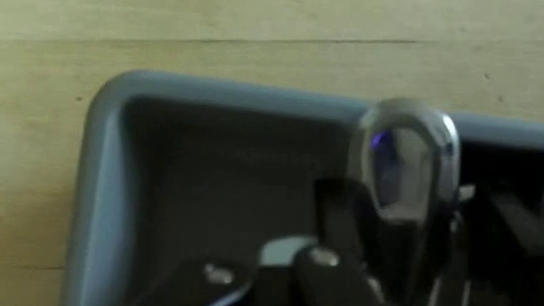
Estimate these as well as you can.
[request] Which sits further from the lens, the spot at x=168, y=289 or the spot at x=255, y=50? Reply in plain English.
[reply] The spot at x=255, y=50 is farther.
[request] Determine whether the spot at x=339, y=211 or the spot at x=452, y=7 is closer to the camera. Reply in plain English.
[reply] It looks like the spot at x=339, y=211 is nearer.
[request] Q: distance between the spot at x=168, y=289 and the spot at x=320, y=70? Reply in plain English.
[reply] Just about 114 mm.
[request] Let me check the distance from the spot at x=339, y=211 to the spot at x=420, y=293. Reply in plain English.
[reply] Straight line: 31 mm.
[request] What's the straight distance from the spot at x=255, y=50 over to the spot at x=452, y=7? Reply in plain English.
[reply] Somewhere around 60 mm.
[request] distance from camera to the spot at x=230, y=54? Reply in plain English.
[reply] 217 mm from the camera.
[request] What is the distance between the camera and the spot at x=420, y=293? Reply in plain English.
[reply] It's roughly 162 mm from the lens.
